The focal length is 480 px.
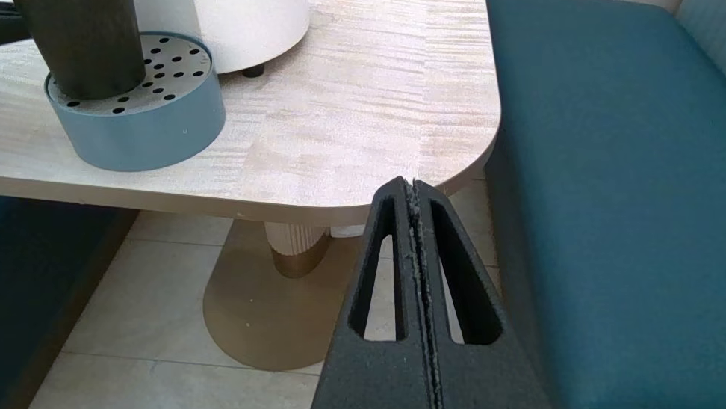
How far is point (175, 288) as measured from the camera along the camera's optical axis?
1.138 m

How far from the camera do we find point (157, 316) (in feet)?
3.555

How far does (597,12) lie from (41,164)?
4.337 feet

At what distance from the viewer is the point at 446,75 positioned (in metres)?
0.464

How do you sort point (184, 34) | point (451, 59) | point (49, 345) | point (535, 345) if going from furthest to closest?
point (49, 345), point (535, 345), point (451, 59), point (184, 34)

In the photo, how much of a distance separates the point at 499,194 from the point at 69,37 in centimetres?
83.1

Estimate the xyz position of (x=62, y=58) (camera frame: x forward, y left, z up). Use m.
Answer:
(0.317, 0.198, 0.096)

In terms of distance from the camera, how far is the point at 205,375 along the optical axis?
0.984 meters

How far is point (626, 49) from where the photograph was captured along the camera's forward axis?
3.649 ft

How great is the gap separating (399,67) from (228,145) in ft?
0.616

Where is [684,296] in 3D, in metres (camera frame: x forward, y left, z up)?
(0.641, -0.436, -0.125)

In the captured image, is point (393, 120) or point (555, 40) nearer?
point (393, 120)

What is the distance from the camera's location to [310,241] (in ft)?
3.656

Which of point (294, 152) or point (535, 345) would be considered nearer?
point (294, 152)

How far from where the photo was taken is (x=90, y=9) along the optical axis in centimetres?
30.1

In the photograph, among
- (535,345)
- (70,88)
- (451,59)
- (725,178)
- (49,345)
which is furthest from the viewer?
(49,345)

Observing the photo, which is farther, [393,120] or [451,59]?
[451,59]

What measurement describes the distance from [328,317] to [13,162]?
2.560ft

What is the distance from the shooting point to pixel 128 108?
12.99 inches

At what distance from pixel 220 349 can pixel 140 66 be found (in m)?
0.807

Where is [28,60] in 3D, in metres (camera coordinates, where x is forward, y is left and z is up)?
(0.481, 0.335, 0.144)

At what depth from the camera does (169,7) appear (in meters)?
0.383
